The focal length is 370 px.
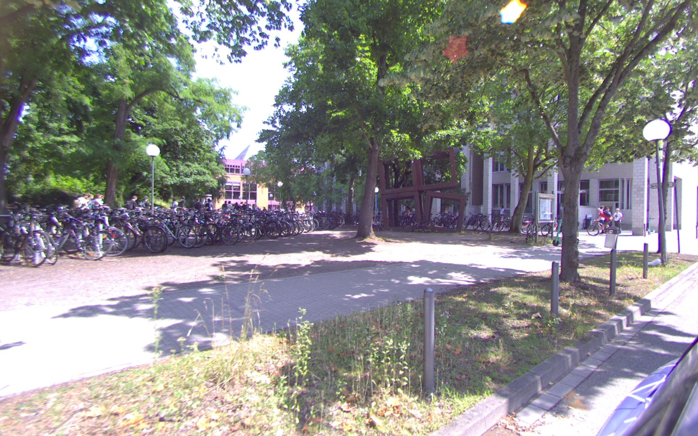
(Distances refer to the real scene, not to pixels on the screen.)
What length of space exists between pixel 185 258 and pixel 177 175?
86.3 feet

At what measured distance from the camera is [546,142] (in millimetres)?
19724

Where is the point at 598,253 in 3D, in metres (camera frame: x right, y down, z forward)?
(8.41, 1.16, 12.71)

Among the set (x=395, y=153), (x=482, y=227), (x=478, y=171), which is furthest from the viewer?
(x=478, y=171)

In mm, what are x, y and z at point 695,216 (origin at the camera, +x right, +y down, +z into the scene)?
(36487, -142, 39816)

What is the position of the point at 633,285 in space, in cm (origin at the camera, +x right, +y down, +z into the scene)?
(556, 126, 737)

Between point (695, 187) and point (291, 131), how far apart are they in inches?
1859

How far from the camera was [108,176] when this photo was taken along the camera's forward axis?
22.3m

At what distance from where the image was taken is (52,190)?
1047 inches

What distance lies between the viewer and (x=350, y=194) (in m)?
31.1

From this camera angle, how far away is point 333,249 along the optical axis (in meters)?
11.5

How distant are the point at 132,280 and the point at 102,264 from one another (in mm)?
1954

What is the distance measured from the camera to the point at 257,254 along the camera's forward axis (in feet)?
31.8

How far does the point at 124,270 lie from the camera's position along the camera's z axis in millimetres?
7049

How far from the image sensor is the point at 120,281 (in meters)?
6.18

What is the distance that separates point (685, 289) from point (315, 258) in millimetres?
8009

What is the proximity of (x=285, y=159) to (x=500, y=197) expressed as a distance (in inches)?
1061

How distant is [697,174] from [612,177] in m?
12.9

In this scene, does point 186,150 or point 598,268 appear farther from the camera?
point 186,150

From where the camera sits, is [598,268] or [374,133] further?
[374,133]

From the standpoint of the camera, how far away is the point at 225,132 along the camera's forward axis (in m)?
26.1

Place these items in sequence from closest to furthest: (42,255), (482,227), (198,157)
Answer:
1. (42,255)
2. (482,227)
3. (198,157)

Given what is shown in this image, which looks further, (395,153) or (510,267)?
(395,153)
